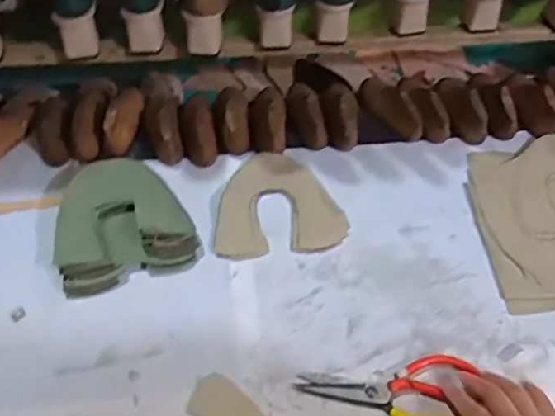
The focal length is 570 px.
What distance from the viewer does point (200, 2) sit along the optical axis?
2.549ft

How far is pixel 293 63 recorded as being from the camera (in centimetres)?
116.0

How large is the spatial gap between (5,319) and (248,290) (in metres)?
0.295

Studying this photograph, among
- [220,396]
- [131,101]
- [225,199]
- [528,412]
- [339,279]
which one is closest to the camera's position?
[528,412]

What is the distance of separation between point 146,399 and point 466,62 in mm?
955

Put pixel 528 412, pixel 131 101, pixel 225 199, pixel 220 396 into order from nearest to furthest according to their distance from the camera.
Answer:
1. pixel 528 412
2. pixel 220 396
3. pixel 225 199
4. pixel 131 101

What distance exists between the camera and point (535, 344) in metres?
0.660

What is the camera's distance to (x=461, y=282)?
0.714m

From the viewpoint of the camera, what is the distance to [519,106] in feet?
2.813

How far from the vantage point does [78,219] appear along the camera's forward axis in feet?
2.412

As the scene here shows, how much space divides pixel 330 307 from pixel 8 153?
53.1cm

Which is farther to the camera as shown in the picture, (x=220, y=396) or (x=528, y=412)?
(x=220, y=396)

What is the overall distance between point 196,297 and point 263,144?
0.272 meters

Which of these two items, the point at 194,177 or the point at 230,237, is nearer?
the point at 230,237

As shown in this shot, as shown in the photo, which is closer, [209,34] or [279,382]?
[279,382]

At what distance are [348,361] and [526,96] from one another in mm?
492

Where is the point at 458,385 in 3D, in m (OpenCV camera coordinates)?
(0.194, 0.191, 0.607)

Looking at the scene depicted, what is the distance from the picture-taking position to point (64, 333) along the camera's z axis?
678 millimetres

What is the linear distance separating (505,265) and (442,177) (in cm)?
16.0

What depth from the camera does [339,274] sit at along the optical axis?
2.389 ft

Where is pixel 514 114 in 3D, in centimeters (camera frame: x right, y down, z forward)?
(35.2, -13.9, 84.2)

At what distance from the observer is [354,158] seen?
0.853 m

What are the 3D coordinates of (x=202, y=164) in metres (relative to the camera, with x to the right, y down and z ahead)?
(-0.110, -0.064, 0.835)
